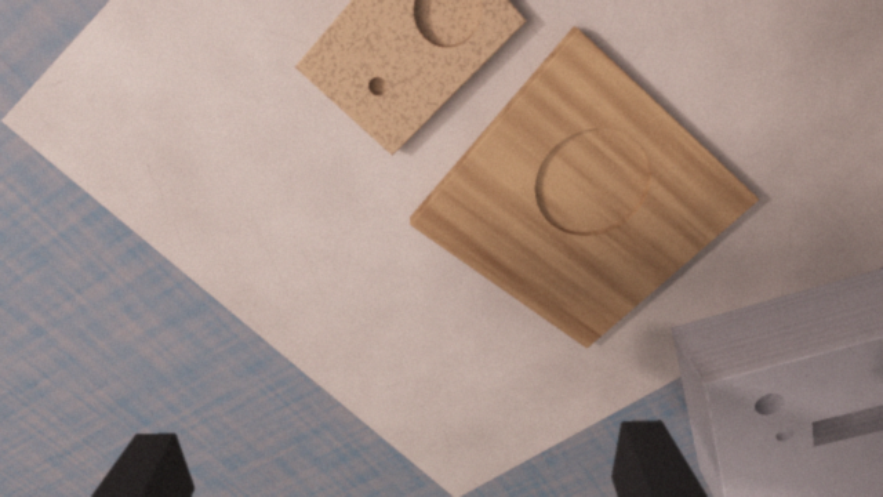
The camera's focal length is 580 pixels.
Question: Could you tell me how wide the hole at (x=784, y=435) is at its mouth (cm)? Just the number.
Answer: 0.8

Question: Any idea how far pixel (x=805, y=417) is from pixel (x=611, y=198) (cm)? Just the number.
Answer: 13.0

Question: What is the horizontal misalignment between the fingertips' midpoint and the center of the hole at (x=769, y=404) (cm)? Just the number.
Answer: 17.2

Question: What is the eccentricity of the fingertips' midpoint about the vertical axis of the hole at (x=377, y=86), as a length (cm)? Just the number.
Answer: 4.9

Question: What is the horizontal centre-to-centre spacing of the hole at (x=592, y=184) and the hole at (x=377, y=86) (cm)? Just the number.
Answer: 9.2

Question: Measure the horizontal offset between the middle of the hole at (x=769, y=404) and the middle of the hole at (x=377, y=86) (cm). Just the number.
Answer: 20.8

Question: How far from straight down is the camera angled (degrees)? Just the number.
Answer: 29

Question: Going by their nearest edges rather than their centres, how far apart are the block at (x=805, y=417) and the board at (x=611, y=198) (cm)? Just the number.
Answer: 2.9

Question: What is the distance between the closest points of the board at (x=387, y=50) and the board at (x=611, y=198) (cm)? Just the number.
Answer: 1.6

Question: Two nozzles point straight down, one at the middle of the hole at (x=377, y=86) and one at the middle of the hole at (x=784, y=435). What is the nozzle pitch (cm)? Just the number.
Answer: 22.9

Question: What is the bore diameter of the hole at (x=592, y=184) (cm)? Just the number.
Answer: 4.6

